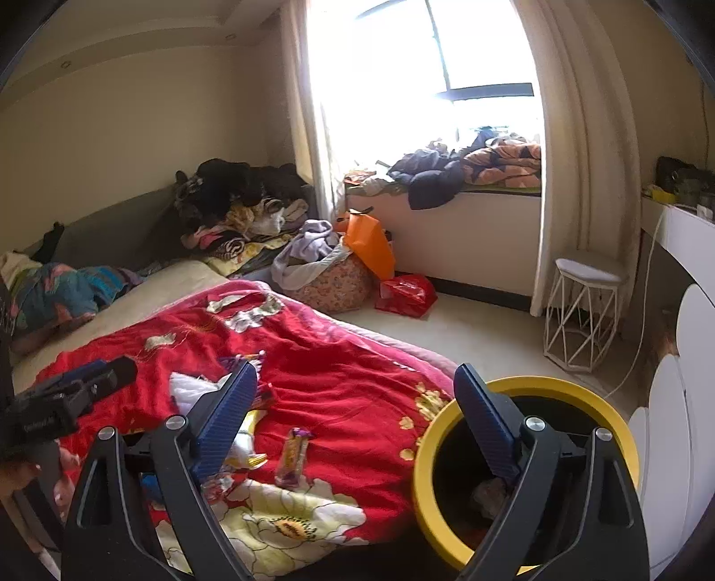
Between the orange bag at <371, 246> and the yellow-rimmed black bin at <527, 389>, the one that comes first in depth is the yellow-rimmed black bin.
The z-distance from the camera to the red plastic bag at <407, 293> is 1.55 metres.
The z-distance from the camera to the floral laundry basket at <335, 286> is 1.59 metres.
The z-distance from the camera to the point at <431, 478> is 0.21 metres.
